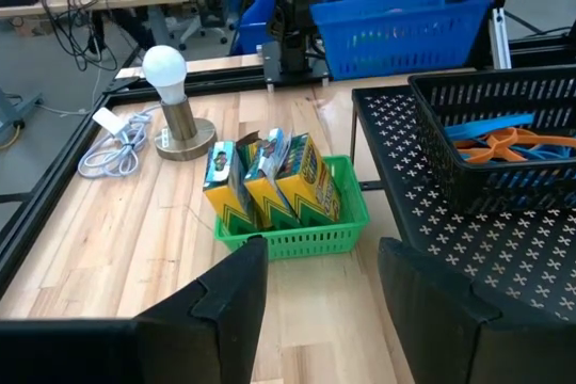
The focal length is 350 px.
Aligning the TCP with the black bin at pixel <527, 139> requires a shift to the right.
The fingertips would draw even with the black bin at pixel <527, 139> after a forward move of 0.195 meters.
